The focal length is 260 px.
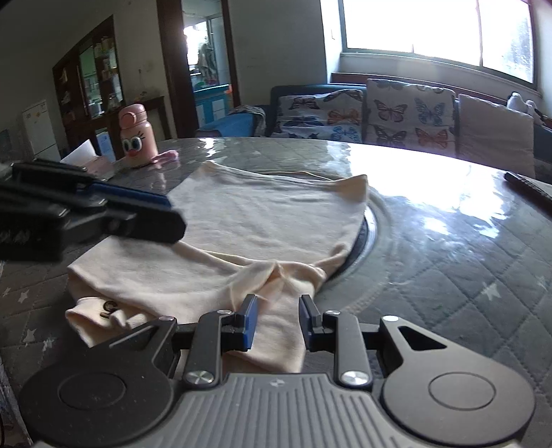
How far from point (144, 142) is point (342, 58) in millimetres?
2283

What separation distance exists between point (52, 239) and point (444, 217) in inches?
14.51

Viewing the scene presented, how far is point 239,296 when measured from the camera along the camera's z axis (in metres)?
0.171

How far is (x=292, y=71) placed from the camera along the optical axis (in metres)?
1.851

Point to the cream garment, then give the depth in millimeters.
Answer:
(241, 218), 326 millimeters

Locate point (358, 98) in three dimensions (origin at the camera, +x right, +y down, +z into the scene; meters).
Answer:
(0.550, -0.848, 1.578)

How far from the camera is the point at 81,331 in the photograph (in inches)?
6.34

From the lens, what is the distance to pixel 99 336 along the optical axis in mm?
169

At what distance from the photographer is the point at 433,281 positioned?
0.207 metres

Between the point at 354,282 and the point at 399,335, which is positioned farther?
the point at 354,282

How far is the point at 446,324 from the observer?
16.6cm

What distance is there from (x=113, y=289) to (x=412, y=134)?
1.726 metres

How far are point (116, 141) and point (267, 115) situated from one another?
191.7cm

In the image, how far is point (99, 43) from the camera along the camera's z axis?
2367 millimetres

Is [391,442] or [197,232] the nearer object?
[391,442]

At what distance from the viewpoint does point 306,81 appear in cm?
185.6

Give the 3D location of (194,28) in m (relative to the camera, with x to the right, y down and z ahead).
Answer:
(-1.302, -3.168, 3.237)

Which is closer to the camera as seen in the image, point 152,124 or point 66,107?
point 152,124
